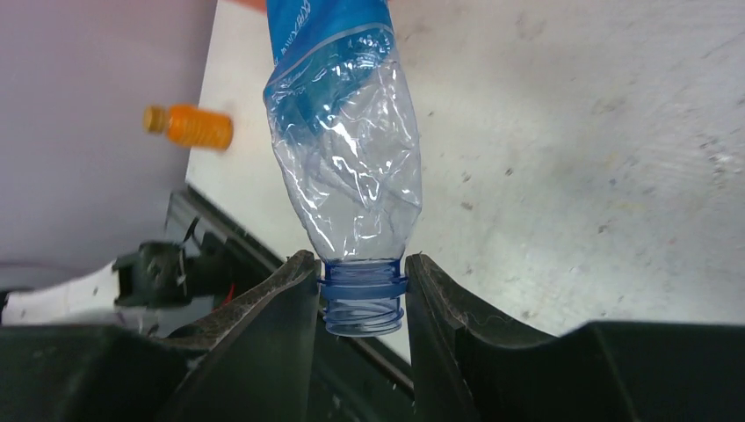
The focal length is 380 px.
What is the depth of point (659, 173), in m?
0.231
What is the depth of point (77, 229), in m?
0.676
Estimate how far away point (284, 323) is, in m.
0.081
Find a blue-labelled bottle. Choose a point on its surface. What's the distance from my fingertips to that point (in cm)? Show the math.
Where the fingertips would meet: pixel (362, 257), depth ≈ 14.9 cm
Blue-labelled bottle: pixel (340, 109), depth ≈ 12.8 cm
Forward = object depth - fingertip depth = 12.8 - 14.9 = -2.1 cm
Right of the fingertips ≈ -0.7 cm
Down from the fingertips ≈ -5.2 cm
Straight-line distance = sqrt(forward^2 + right^2 + down^2) = sqrt((-2.1)^2 + (-0.7)^2 + (-5.2)^2) = 5.7 cm
